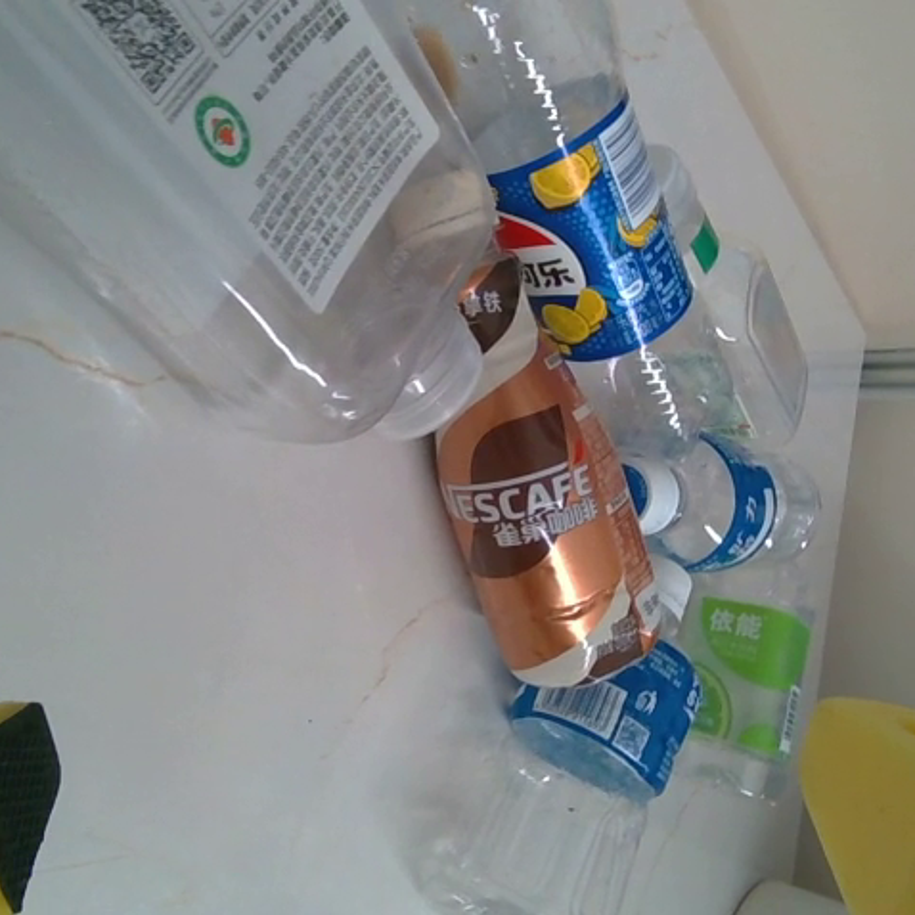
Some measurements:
Input: If the picture were rotated 270 degrees clockwise, would the white label at (286,96) appear above or below the blue-capped bottle at (536,87)?
Output: Below
Input: Drag the white label at (286,96) horizontally toward the nearest side edge of the frame. Which of its sides is at the back, left or right?
Output: Right
Input: Would a camera move just long enough to touch the blue-capped bottle at (536,87) be too short to touch the white label at (286,96)?
Output: No
